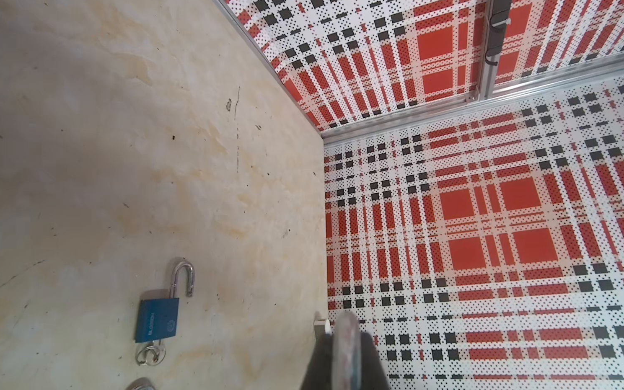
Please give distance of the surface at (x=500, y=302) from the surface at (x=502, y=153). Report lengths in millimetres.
about 332 millimetres
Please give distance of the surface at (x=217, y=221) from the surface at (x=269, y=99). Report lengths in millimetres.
about 281 millimetres
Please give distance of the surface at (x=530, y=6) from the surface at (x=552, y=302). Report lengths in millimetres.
about 550 millimetres
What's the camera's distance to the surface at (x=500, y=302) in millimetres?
about 576 millimetres
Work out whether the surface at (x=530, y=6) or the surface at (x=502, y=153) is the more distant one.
the surface at (x=502, y=153)
